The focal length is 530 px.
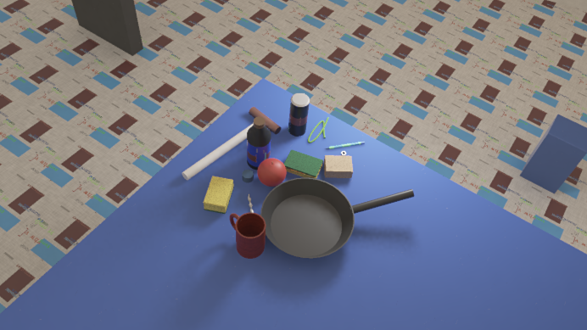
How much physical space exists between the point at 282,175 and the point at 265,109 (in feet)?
0.962

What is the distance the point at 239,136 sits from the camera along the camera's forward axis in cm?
152.1

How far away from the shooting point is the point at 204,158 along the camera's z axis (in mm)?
1465

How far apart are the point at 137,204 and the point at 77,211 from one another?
3.419ft

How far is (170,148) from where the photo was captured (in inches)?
99.82

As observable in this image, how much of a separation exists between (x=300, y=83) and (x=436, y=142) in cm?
78.4

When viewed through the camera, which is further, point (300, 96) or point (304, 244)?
point (300, 96)

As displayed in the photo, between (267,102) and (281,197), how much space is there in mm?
366

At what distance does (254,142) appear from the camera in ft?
4.566

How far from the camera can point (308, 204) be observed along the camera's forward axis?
4.654 feet

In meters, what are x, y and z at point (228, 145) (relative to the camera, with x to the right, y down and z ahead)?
(-0.182, -0.055, 1.499)

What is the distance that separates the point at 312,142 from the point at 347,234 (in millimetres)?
335

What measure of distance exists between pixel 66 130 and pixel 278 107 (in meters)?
1.382

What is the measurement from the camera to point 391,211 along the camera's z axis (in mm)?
1427

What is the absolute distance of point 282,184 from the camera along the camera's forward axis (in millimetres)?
1406

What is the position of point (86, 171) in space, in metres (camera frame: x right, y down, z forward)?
(-0.929, 0.030, 2.421)

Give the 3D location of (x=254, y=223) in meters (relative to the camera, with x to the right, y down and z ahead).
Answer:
(-0.097, 0.144, 1.312)

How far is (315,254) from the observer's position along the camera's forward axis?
133.0 centimetres

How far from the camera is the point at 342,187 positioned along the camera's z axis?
1.465 m
